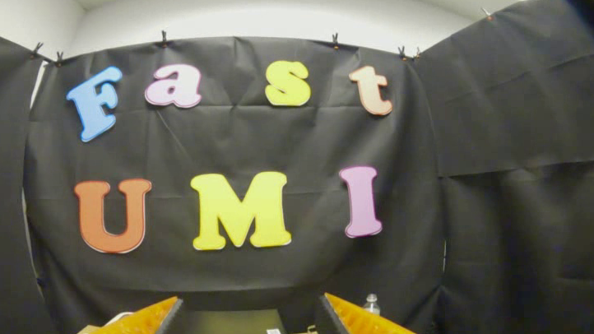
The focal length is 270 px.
Prompt: What is the distance between the camera and the point at column 111, row 206, in cm? Just the number.
Response: 77.8

Prompt: What is the distance between the camera and the point at column 174, row 234, in cm? Just the number.
Response: 82.1

Prompt: What is the distance between the camera and the point at column 63, row 122, in cm? Just the number.
Response: 77.9

Prompt: What is the distance between the camera and the point at column 342, row 15, in cm? Just the number.
Response: 131.2

Prompt: What is the distance between the camera and the point at column 121, row 226, in cm? Just the number.
Response: 76.9

Prompt: What is the distance between the camera and the point at column 143, row 297, in cm? Just the number.
Response: 71.0

Prompt: Find the distance between the point at column 331, row 256 and the camera. Report lengths in cm. Just the number.
Response: 92.9

Prompt: how far is it the point at column 174, row 234 to the point at column 143, row 297
Report lengths in cm. Just the number.
Response: 30.1

